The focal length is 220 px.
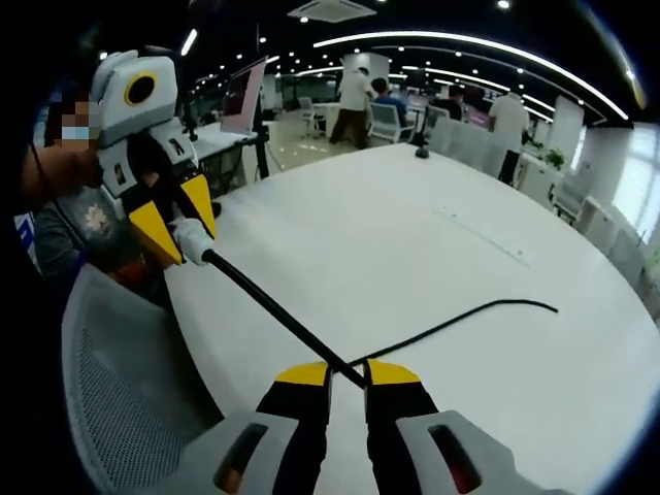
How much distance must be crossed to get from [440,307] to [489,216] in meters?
0.408

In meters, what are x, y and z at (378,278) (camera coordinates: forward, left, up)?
(0.343, -0.063, -0.036)

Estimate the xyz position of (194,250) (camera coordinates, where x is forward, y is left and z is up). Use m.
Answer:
(0.104, 0.082, 0.003)

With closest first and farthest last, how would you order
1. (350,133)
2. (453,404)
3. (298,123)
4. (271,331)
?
(453,404) < (271,331) < (350,133) < (298,123)

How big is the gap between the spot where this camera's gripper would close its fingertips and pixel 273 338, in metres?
0.169

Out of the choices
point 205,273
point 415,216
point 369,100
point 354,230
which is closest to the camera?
point 205,273

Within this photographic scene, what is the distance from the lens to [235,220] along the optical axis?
1.507 ft

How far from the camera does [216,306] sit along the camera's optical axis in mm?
289

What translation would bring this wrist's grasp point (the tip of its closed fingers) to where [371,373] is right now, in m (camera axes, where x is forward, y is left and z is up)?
(-0.036, -0.011, 0.007)

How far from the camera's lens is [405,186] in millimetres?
614

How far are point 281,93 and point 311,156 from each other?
2.851 metres

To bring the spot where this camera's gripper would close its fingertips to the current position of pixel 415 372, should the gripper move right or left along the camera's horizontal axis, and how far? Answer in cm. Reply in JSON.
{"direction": "right", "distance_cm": 8.9}

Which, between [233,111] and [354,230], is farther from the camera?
[233,111]

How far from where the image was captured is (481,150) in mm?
867

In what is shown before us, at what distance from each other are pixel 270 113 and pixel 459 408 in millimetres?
5465

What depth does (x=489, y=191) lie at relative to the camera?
66.2 centimetres

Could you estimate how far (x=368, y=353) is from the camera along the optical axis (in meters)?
0.250

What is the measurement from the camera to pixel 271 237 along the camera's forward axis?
0.413 m

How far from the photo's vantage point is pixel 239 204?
0.514 meters

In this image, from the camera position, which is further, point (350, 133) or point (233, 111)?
point (350, 133)

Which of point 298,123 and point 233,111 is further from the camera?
point 298,123

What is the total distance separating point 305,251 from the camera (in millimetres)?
387

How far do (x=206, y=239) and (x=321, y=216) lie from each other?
37.3cm

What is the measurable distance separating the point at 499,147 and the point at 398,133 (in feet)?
6.294

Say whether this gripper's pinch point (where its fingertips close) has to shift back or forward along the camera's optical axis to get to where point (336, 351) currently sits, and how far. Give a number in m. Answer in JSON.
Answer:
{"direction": "forward", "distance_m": 0.127}

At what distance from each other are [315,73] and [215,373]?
6.131m

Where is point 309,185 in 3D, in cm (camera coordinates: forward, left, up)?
(59.6, 8.5, 20.3)
